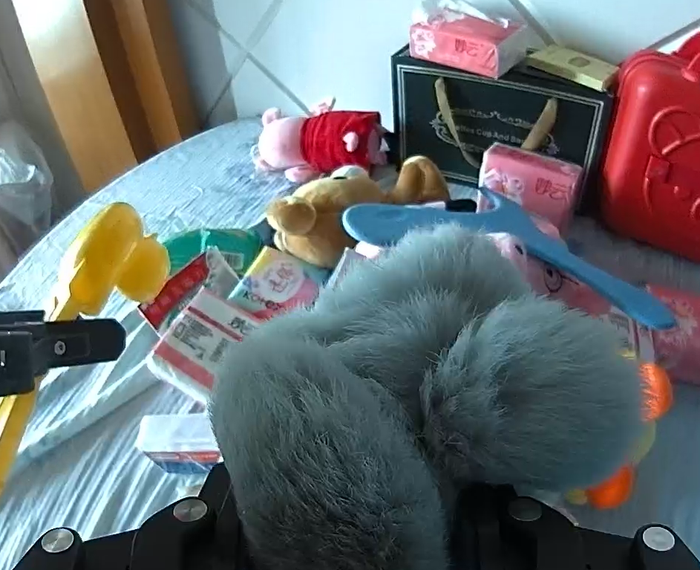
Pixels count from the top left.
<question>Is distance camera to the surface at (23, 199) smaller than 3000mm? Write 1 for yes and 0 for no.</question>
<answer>1</answer>
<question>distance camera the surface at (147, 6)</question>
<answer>653mm.</answer>
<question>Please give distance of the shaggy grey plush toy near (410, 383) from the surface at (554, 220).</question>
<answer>481mm.</answer>
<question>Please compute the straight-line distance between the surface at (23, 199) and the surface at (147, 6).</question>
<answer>835mm.</answer>
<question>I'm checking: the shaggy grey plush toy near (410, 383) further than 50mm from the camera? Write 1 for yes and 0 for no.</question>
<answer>1</answer>
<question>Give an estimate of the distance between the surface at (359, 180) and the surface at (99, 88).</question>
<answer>689mm.</answer>
